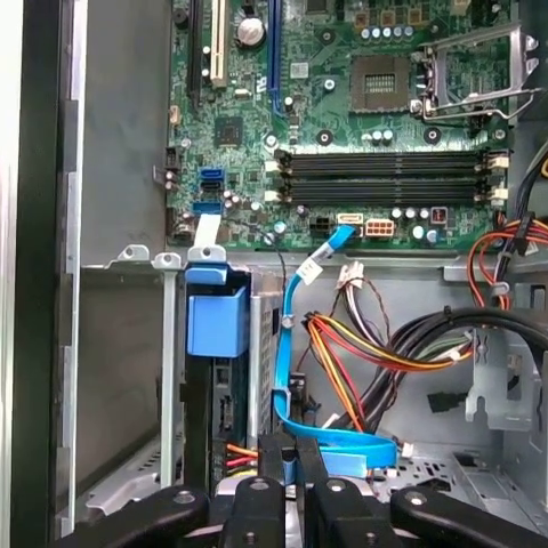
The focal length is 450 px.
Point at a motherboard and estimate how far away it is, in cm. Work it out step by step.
Location: (322, 114)
Edge pixels: (169, 126), (508, 126)
Size in pixels = 508 - 169 = 339 px
True size: about 24.4 cm
Distance = focal length * true size / size in pixels = 450 * 24.4 / 339 = 32.4 cm
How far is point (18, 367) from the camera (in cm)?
19.4
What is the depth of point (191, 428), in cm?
20.1
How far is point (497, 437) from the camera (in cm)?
31.8
